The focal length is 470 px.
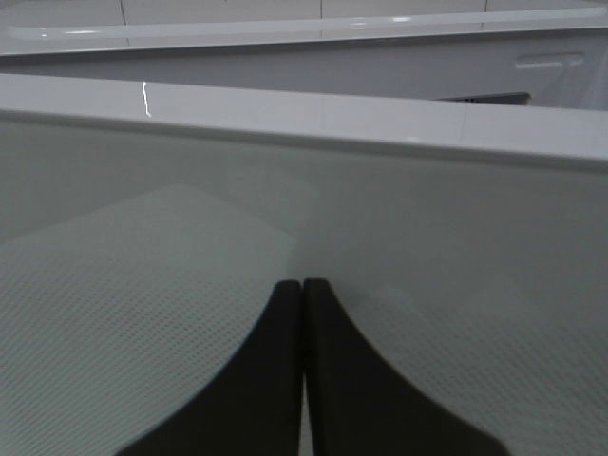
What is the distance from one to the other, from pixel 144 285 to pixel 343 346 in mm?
66

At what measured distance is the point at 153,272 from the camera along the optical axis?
0.126 meters

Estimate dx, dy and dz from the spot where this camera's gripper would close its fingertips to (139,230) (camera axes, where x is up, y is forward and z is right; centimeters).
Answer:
(2.6, 0.1, -4.2)

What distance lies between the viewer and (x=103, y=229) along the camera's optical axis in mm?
123

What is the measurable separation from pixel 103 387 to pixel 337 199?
9.8 centimetres

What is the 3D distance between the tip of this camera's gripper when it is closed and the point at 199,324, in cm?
3.0

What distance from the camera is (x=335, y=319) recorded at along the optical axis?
0.095m

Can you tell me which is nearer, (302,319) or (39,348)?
(302,319)

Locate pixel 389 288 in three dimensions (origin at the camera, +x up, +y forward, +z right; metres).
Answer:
(-0.020, 0.117, 0.022)

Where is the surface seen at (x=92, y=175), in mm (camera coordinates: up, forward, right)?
(8, 117, -52)

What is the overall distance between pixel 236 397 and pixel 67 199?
0.077 m

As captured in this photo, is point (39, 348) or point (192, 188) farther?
point (39, 348)

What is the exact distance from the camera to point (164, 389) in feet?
0.471

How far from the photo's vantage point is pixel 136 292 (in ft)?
0.426

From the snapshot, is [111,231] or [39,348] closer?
[111,231]

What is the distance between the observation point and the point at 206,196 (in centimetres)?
11.4

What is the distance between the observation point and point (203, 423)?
0.064 metres

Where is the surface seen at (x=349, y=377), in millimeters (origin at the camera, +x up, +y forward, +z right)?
(-27, 76, 8)

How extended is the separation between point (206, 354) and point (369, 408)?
0.261 ft

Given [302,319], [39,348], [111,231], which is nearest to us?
[302,319]

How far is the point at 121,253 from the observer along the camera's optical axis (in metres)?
0.125

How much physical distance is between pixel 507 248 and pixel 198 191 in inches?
2.89

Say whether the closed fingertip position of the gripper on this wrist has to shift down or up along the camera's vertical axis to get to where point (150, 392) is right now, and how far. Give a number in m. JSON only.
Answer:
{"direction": "down", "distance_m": 0.025}

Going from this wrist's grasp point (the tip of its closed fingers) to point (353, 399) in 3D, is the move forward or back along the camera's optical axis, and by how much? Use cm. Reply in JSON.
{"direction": "back", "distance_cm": 5.1}

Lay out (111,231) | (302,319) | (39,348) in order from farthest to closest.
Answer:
(39,348)
(111,231)
(302,319)

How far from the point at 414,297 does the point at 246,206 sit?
4.7cm

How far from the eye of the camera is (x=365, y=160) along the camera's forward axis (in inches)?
4.09
